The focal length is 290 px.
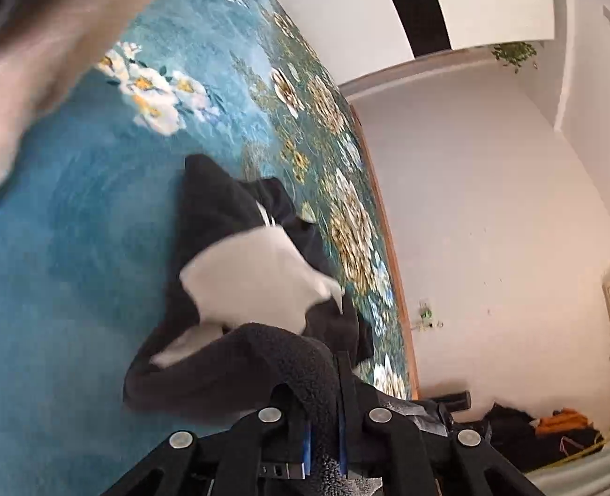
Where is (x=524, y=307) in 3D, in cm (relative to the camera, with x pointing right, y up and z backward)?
(167.9, -40.8, -170.6)

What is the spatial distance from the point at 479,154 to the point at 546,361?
6.261ft

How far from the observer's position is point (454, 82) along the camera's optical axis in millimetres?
2639

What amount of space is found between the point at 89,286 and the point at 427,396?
7.595ft

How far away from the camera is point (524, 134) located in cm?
206.6

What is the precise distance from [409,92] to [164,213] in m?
3.485

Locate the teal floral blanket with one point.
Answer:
(57,327)

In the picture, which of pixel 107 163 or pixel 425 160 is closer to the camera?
pixel 107 163

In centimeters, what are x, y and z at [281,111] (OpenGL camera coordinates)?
(-5.7, 31.4, -60.7)

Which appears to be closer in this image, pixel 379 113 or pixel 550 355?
pixel 550 355

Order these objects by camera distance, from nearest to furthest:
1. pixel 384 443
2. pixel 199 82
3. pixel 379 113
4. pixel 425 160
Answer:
pixel 384 443, pixel 199 82, pixel 425 160, pixel 379 113

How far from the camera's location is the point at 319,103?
3.124 feet

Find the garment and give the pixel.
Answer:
(240, 252)

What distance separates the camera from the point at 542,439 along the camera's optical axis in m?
1.124

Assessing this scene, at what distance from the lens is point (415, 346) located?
204.9 centimetres

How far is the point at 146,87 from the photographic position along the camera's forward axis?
26.7cm

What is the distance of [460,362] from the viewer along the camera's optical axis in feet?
6.005

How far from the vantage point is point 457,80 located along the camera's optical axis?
2629 millimetres

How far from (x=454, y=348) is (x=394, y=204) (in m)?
1.367
